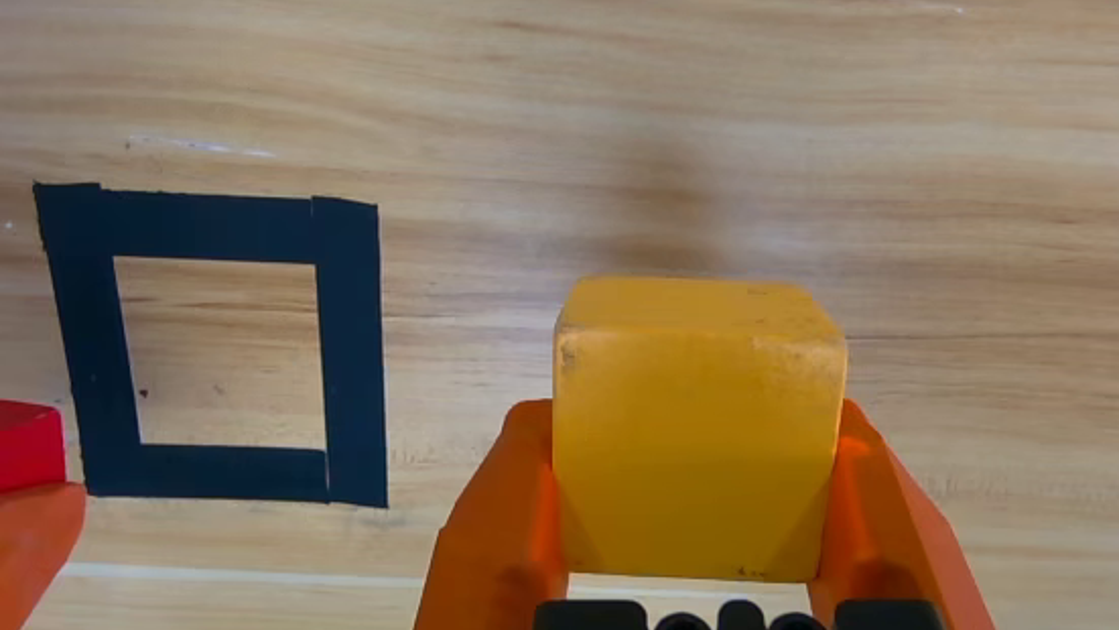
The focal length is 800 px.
1. Let's figure out how wide the yellow cube @ (697, 387) is.
Options: 43 millimeters | 110 millimeters | 68 millimeters
43 millimeters
2. For this image, determine the depth of the yellow cube @ (697, 387).
Options: 217 millimeters | 118 millimeters
118 millimeters
